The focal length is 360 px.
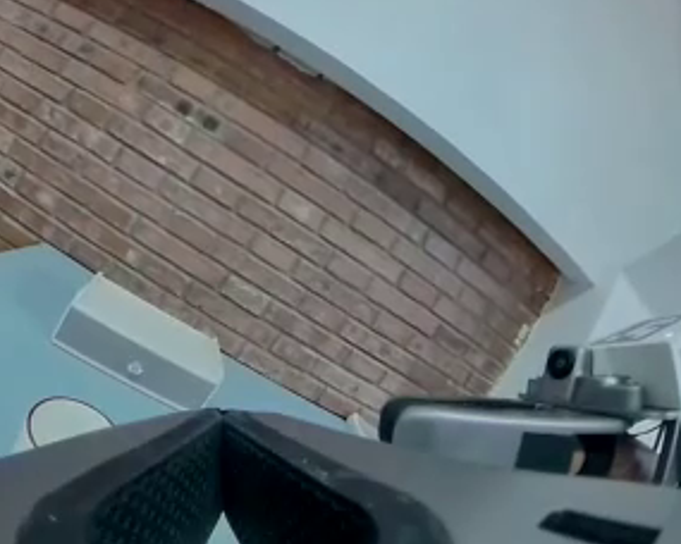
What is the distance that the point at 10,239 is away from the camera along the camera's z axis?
0.580 meters

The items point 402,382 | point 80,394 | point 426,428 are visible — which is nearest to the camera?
point 426,428

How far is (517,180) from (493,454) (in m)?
0.812

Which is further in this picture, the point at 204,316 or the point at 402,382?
the point at 402,382

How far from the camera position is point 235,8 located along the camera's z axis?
23.67 inches

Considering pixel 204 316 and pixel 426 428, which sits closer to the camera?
pixel 426 428

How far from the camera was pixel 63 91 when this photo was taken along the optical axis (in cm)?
57.4

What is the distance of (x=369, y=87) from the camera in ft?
2.288

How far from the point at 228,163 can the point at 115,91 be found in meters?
0.306

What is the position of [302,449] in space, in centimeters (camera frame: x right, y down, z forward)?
(-0.8, 4.7, 9.2)

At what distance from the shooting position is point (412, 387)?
97.6 centimetres

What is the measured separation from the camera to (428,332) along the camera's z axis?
3.162ft

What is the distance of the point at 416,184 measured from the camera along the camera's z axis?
888 mm

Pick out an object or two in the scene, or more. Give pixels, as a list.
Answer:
- cup [70, 418]

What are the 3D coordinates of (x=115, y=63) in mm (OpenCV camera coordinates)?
(-465, -471, 607)

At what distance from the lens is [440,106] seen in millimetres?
736

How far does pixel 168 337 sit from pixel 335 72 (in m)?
0.612

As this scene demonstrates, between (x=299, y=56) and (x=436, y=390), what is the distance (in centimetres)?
89.3
